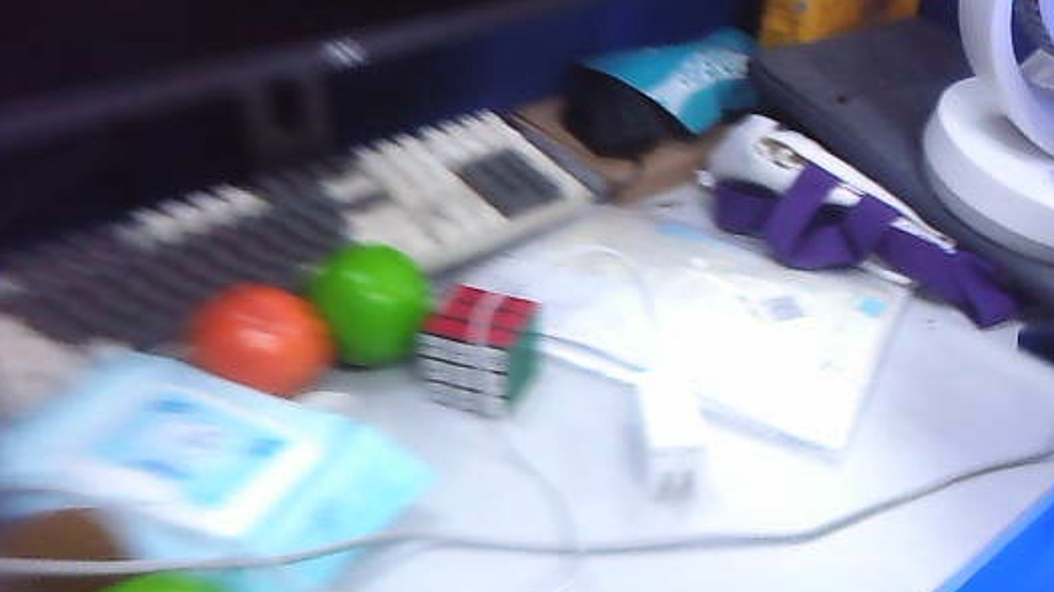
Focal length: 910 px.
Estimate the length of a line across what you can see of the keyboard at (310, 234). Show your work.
Real size ≈ 40.7 cm
Opposite edges: (17, 318), (558, 164)
Apparent size = √((558 − 17)² + (318 − 164)²) = 562 px
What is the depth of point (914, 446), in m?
0.60
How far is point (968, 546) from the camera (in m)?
0.53
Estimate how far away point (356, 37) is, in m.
0.59
